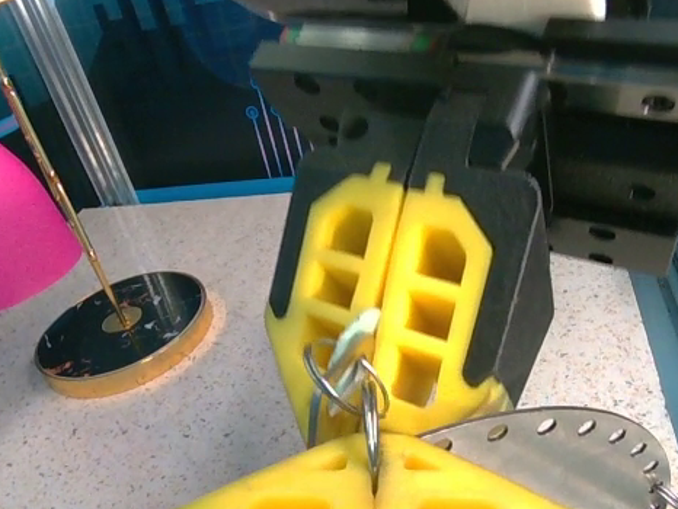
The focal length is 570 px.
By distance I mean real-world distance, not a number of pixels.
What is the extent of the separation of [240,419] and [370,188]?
33.3 cm

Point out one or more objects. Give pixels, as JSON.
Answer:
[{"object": "grey keyring", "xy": [576, 451]}]

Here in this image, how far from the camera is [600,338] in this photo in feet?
1.310

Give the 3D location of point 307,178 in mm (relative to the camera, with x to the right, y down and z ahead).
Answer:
(-7, -16, 123)

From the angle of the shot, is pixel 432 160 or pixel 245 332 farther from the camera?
pixel 245 332

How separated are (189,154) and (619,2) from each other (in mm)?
767

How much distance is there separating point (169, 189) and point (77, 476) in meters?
0.540

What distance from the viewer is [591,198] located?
0.424ft

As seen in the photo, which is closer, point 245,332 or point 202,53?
point 245,332

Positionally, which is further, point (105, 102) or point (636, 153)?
point (105, 102)

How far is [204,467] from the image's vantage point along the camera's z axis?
1.246 ft

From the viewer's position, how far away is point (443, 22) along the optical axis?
0.117 m

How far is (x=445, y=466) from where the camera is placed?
0.257 ft

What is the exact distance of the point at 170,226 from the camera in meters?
0.726

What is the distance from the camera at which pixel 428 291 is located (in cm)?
10.8

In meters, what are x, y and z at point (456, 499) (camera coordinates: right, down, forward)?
(0.015, 0.031, 0.071)

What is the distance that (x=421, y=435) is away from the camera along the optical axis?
0.102 metres
